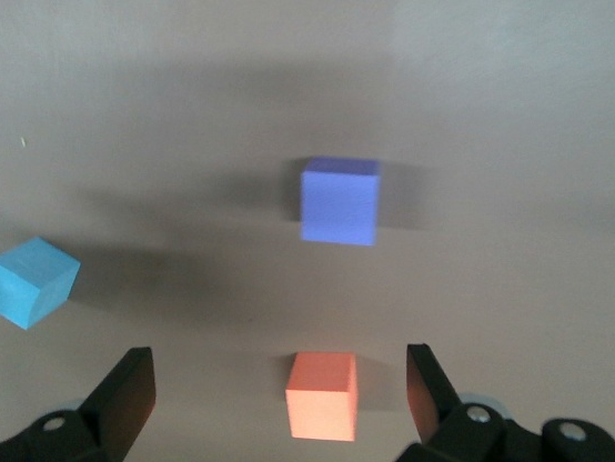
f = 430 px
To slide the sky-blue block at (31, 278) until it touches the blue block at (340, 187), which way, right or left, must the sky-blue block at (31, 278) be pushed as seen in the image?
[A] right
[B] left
A
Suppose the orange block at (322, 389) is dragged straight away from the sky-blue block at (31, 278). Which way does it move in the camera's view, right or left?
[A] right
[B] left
A
